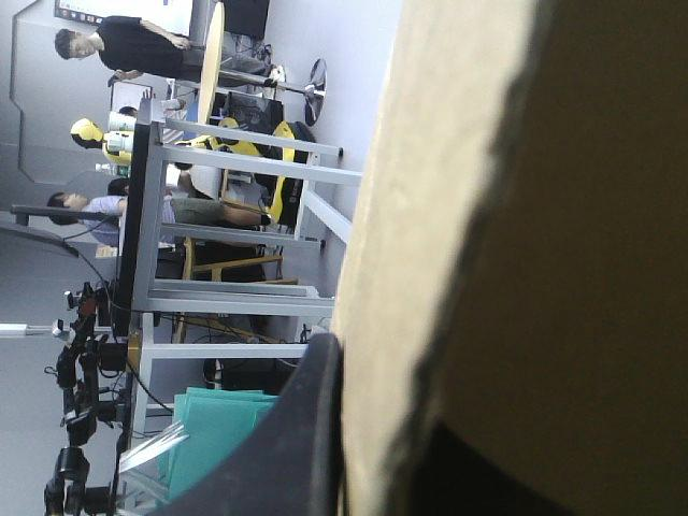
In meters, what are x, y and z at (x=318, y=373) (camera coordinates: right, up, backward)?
(-0.004, -0.026, -0.096)

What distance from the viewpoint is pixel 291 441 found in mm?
75

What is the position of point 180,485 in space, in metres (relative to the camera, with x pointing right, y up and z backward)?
(-0.703, -1.119, -2.363)

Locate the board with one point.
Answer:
[516, 215]

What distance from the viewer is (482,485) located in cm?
6.3

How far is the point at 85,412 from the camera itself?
306.4cm

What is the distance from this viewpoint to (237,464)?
70 millimetres

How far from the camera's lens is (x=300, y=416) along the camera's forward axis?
82mm

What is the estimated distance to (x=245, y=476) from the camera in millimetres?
67

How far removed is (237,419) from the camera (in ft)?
8.225

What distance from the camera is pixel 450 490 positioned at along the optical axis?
0.203 ft
